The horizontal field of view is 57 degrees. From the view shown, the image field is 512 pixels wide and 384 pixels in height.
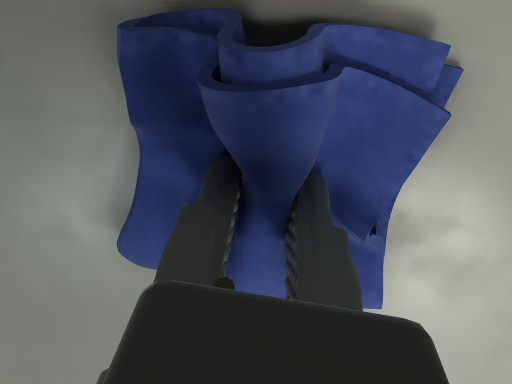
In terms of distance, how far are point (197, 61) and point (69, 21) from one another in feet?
0.16

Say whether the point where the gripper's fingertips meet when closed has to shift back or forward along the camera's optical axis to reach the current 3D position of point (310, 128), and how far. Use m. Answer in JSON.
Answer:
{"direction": "back", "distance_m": 0.040}

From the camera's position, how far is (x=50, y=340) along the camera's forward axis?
0.729ft

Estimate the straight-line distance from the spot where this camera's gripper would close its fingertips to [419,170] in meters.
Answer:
0.06

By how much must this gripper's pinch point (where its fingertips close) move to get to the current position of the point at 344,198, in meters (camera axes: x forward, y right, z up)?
(-0.004, 0.027, -0.005)

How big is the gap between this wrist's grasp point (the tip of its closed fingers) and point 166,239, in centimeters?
4.1

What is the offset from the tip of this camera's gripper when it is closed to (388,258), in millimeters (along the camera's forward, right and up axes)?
(22, 50, -29)

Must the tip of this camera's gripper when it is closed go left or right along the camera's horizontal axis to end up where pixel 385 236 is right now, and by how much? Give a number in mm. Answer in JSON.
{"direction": "right", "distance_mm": 46}

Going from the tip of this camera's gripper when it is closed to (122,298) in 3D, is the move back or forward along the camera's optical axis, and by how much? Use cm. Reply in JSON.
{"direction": "forward", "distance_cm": 4.0}

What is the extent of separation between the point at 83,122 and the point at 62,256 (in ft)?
0.20

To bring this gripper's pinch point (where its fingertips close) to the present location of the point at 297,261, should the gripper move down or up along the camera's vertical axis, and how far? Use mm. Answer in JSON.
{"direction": "down", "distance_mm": 20}

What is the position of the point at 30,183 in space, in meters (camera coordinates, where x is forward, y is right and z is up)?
(0.186, -0.088, 0.003)

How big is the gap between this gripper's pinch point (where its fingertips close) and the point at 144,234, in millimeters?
47

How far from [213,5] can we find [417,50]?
0.07m

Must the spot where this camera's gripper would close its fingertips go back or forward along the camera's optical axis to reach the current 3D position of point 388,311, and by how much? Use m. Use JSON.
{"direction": "forward", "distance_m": 0.034}

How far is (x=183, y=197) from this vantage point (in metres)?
0.17

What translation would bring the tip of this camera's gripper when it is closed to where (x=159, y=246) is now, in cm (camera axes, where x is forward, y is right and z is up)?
(0.5, -3.9, -2.2)

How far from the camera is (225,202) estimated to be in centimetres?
13.5

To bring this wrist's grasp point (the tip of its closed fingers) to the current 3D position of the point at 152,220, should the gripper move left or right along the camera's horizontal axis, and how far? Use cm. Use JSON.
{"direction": "left", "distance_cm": 4.0}

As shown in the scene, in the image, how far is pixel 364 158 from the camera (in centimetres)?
15.7
